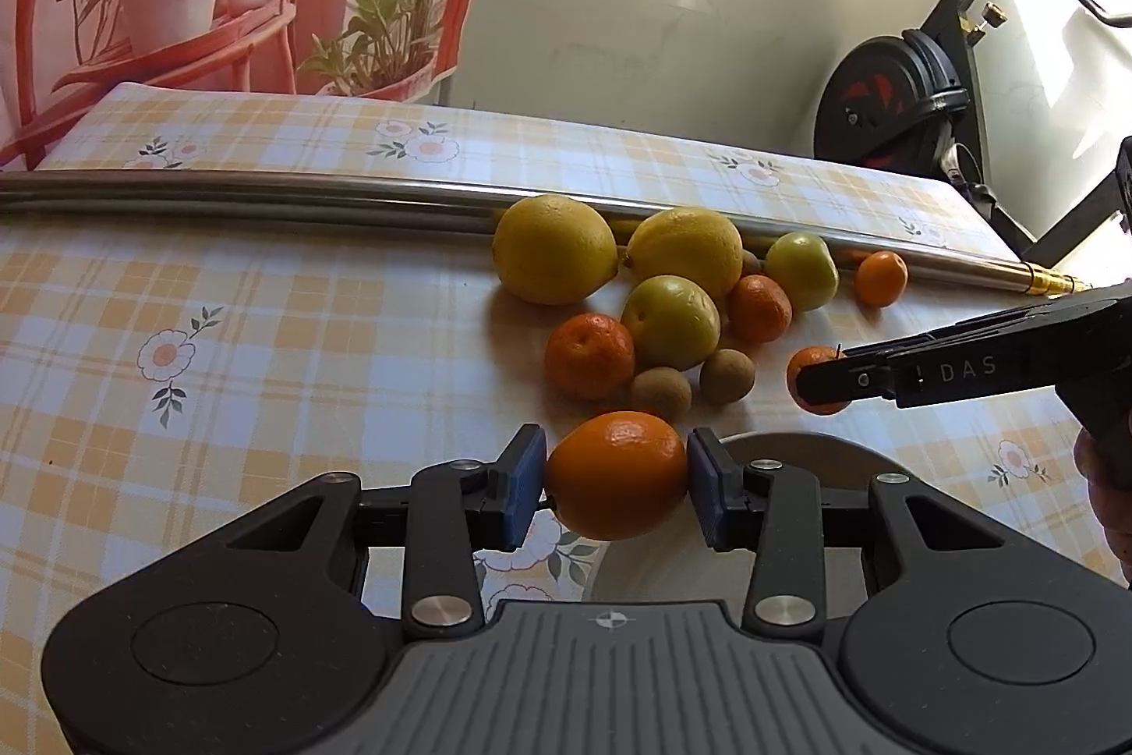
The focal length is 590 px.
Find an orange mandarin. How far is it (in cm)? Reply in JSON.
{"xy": [615, 461], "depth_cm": 12.3}
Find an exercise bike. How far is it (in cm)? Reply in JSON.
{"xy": [896, 102], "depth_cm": 114.5}
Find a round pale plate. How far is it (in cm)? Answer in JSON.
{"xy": [811, 444], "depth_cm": 24.0}
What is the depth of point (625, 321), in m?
0.271
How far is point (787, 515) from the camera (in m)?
0.083
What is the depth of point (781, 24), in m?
1.371
